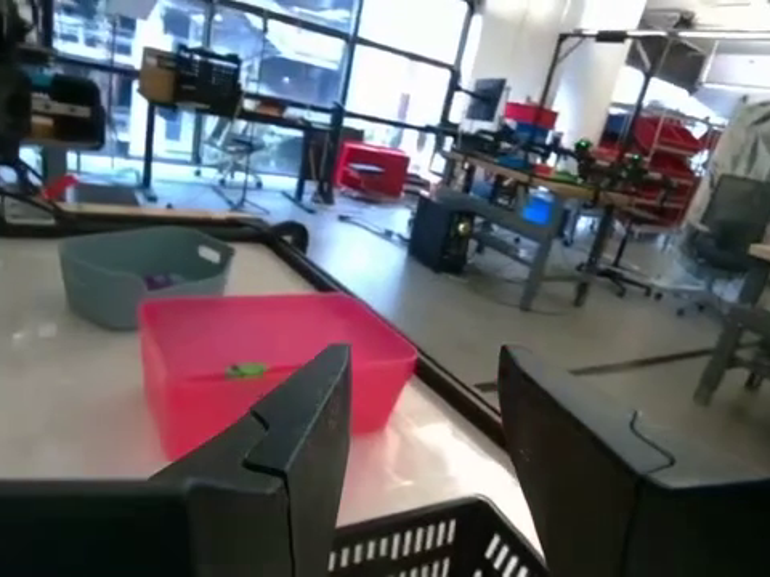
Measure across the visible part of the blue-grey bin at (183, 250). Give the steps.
Real span ≈ 16.1 cm
Edges: (65, 288), (228, 267)
Apparent span = √((228 - 65)² + (288 - 267)²) = 164 px
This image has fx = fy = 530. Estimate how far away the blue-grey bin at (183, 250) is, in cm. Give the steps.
Distance from the camera = focal length × real span / apparent span = 530 × 16.1 / 164 = 52.0 cm
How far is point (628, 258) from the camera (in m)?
4.787
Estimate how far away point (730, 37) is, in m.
4.195
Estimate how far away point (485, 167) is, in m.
3.854
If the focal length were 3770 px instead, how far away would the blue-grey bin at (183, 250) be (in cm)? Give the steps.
Distance from the camera = focal length × real span / apparent span = 3770 × 16.1 / 164 = 370.1 cm
